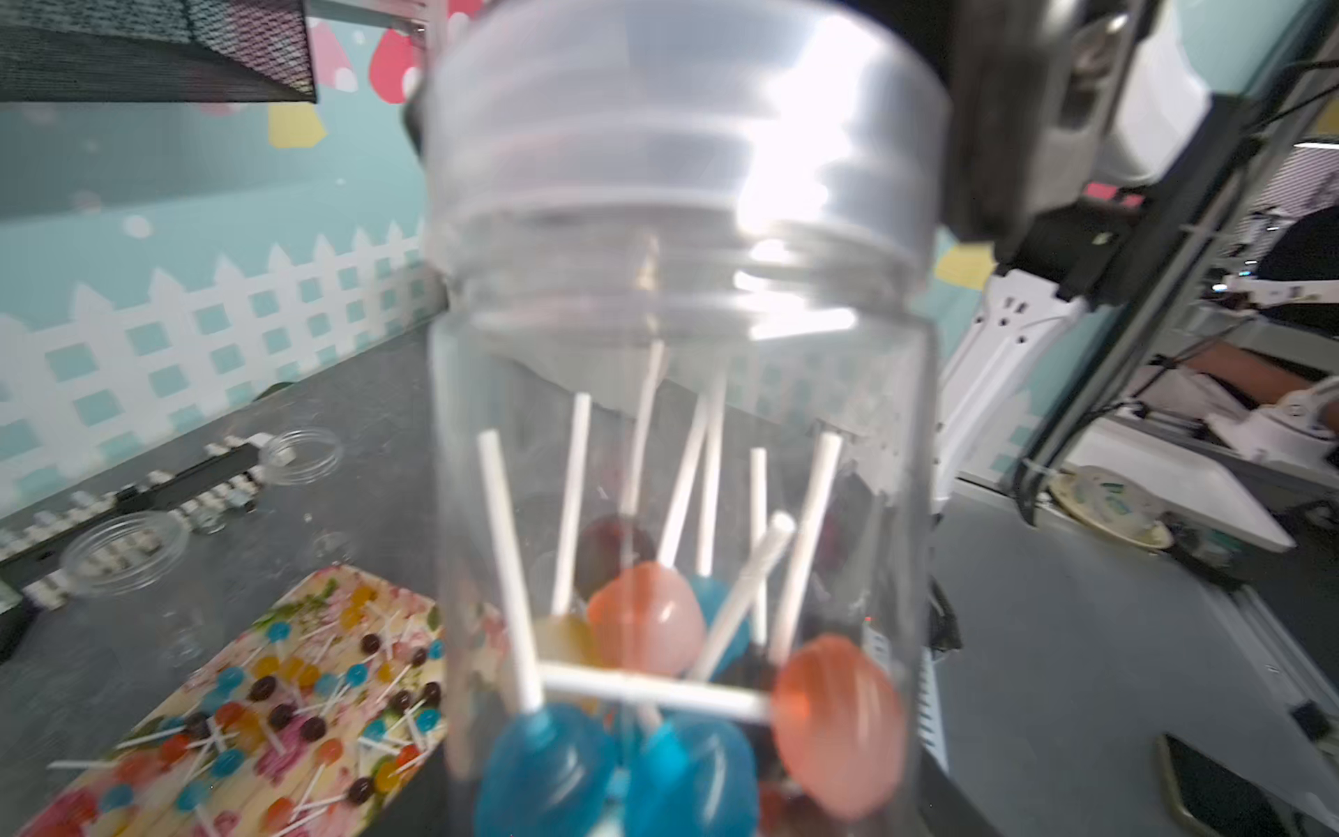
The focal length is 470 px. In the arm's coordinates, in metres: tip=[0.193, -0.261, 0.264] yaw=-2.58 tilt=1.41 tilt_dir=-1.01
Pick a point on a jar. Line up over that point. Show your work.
Jar: pixel (682, 449)
Where the gripper would land: (676, 670)
Error right in the picture ~ 0.001 m
Error up in the picture ~ -0.001 m
Picture right, in the arm's axes = (cos(yaw), sin(yaw)) = (cos(-2.58), sin(-2.58)) = (-0.846, -0.533)
Picture up, in the arm's axes = (-sin(yaw), cos(yaw)) = (0.533, -0.846)
Move = error right * picture right + error up * picture up = 0.001 * (-0.846, -0.533) + (-0.001) * (0.533, -0.846) = (-0.001, 0.000) m
New position = tip + move = (0.193, -0.261) + (-0.001, 0.000) = (0.192, -0.261) m
Distance to move = sqrt((-0.001)**2 + 0.000**2) = 0.001 m
Lined up before moving (within 0.02 m)? 0.001 < 0.02, so yes
